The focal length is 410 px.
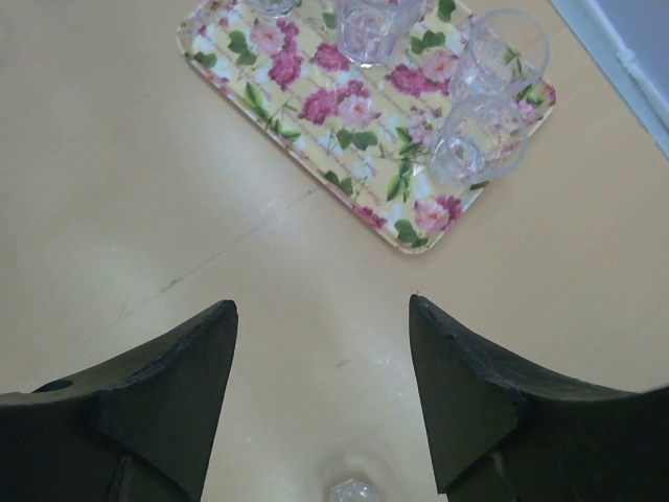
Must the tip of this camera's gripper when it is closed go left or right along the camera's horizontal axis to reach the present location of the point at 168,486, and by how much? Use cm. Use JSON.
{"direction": "left", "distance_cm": 3.1}

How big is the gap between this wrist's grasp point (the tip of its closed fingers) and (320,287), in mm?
210

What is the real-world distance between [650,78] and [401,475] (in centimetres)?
44.6

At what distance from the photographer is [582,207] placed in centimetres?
38.1

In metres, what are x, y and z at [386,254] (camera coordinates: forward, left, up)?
(0.365, -0.044, -0.001)

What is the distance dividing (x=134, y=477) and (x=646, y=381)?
1.431 ft

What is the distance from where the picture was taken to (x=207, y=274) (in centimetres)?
35.4

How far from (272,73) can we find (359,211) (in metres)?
0.15

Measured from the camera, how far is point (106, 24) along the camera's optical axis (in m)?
0.37

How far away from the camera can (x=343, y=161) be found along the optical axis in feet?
1.21

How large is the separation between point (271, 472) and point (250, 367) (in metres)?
0.09

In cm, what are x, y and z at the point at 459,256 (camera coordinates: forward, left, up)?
(36.8, -10.9, -0.3)

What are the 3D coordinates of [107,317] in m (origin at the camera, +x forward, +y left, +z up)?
(0.345, 0.193, -0.053)

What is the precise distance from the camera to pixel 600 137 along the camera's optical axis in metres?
0.39

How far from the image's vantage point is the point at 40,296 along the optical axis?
1.129 feet

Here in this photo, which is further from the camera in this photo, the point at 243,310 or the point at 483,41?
the point at 483,41

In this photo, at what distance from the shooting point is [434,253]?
36.8cm

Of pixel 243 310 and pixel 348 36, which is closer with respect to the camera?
pixel 243 310

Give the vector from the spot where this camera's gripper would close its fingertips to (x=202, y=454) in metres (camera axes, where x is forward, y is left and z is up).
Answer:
(-0.040, 0.031, -0.034)

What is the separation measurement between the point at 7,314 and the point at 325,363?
26.9 cm

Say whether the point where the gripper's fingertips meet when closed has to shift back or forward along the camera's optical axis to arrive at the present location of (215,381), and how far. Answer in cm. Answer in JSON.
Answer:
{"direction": "back", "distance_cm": 2.8}

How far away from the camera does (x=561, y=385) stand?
71 millimetres

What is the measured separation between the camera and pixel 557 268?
0.37 m

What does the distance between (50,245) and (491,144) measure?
15.52 inches
